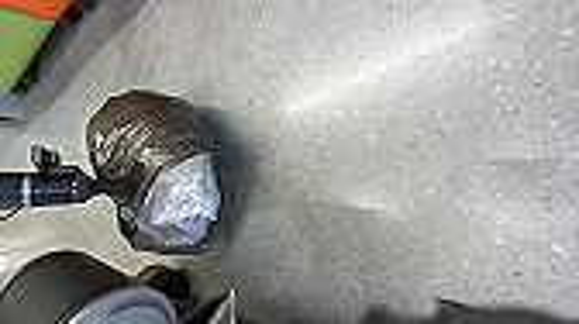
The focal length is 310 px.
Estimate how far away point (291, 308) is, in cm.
58.2
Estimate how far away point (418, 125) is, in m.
0.452
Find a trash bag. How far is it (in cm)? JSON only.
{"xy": [149, 139], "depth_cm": 54.2}
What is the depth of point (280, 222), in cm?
59.5
